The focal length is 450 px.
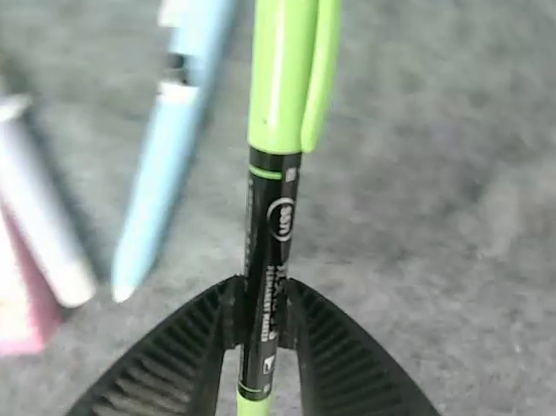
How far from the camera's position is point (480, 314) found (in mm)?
160

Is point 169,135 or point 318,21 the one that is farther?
point 169,135

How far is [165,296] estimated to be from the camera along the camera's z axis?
163 mm

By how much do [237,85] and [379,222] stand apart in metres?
0.063

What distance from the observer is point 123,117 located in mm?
142

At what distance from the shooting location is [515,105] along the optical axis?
135 mm

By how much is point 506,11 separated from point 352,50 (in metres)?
0.043

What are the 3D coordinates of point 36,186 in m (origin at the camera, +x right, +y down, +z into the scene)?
(-0.074, -0.006, 0.144)

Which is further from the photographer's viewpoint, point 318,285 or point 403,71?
point 318,285

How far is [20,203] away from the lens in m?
0.142

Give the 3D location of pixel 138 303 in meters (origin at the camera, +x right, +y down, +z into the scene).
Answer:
(-0.050, 0.034, 0.164)

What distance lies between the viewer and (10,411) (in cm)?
18.4

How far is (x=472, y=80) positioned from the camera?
0.133m

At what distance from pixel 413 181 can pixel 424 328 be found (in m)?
0.056

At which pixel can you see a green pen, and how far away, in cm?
(285, 80), 9.4 cm

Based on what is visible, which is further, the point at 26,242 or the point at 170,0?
the point at 26,242

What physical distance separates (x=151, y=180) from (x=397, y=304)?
93mm

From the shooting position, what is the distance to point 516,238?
5.87 inches
